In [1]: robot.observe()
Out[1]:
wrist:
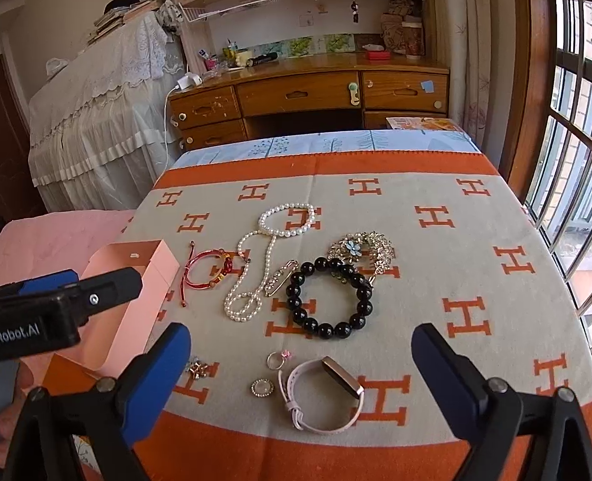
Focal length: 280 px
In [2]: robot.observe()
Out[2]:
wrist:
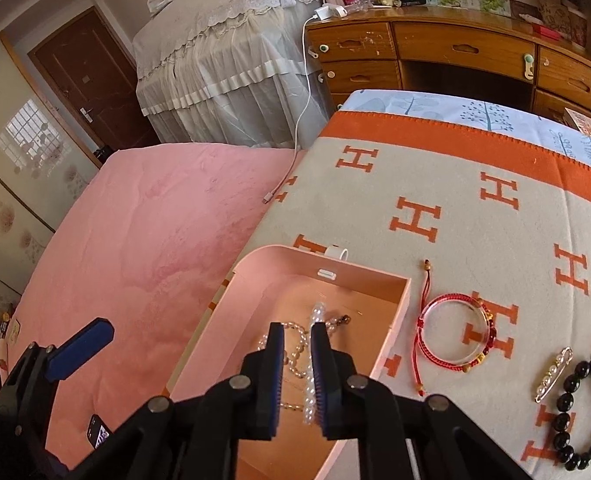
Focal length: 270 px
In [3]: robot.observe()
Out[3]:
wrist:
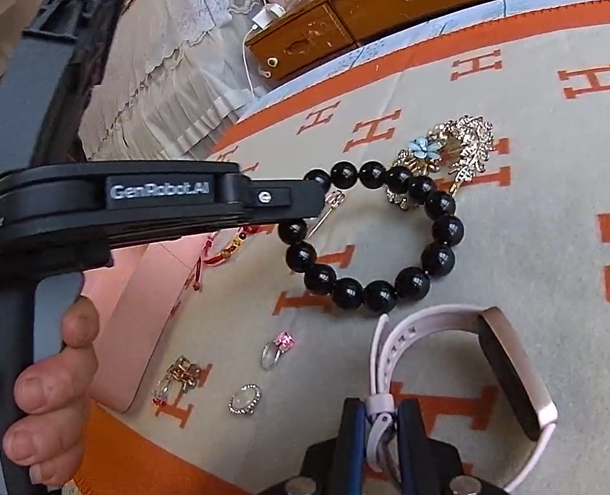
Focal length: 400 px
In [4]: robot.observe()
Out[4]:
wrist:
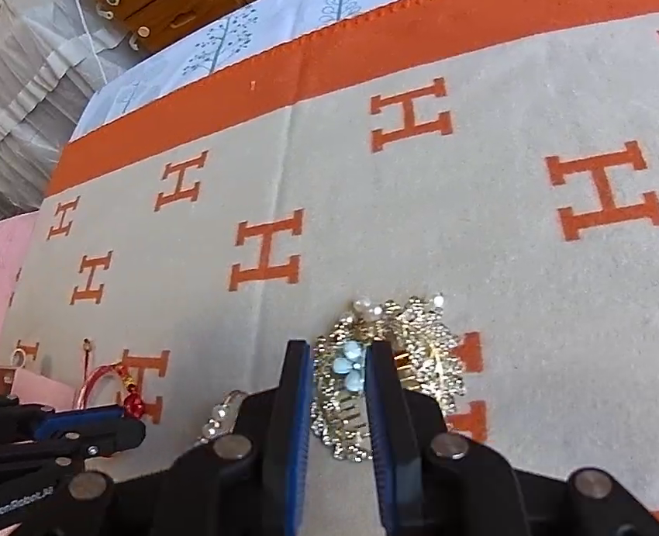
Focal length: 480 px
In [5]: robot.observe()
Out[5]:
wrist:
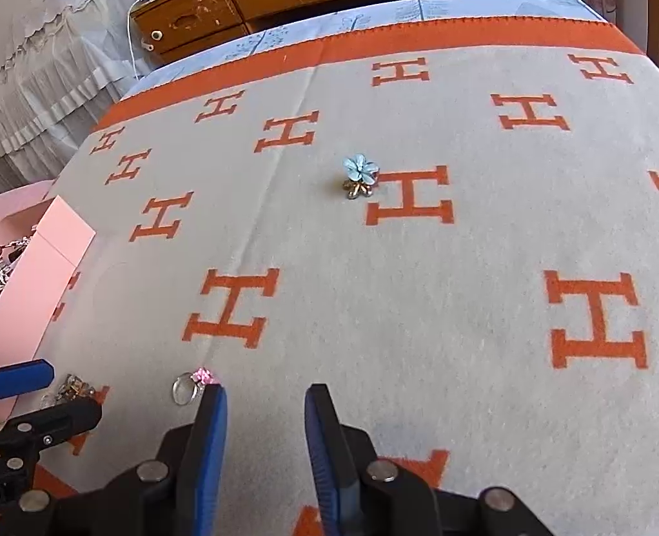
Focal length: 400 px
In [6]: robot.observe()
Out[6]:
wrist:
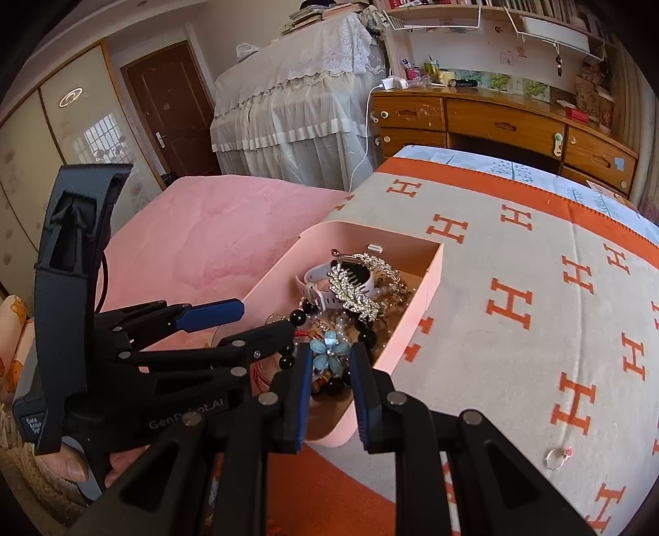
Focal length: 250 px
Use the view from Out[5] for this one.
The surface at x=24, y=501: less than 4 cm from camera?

no

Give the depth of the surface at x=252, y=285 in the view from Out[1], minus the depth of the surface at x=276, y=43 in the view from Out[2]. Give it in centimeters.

-56.9 cm

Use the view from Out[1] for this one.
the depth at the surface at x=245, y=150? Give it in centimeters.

58.0 cm

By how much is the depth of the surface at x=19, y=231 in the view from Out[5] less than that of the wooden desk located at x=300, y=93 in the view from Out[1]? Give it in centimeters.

69.5 cm

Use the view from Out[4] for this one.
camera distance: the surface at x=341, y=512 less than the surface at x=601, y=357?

no

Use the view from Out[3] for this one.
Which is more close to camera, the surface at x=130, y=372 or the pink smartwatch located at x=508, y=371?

the pink smartwatch located at x=508, y=371

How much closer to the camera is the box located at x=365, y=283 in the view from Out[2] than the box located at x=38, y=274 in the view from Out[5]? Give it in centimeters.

4.0 cm

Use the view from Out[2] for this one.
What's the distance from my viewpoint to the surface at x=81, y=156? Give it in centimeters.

169.0 cm

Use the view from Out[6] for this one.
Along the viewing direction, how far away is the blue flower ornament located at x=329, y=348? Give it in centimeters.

12.2 cm

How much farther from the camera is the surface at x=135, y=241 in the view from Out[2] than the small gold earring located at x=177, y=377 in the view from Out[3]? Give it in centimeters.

39.1 cm

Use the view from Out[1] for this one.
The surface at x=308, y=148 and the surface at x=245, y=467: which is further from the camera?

the surface at x=308, y=148

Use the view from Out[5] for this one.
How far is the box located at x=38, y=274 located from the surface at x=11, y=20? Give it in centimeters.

165.4 cm

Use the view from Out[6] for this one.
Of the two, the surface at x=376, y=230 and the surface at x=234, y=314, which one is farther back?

the surface at x=376, y=230

